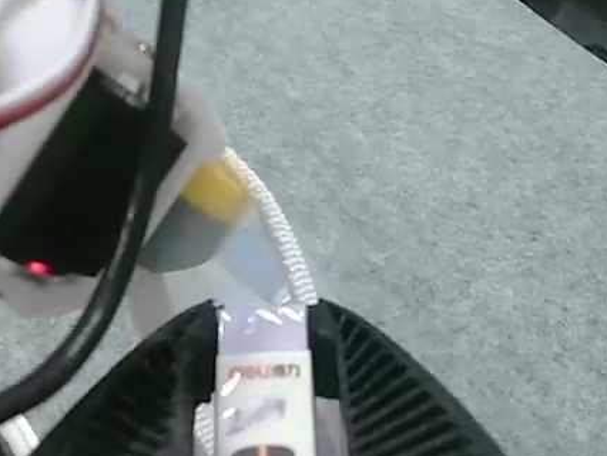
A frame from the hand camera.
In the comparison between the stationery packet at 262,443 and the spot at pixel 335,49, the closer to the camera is the stationery packet at 262,443.
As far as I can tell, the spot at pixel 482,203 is 17.2 inches from the camera.
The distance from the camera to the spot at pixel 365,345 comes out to 4.6 inches.
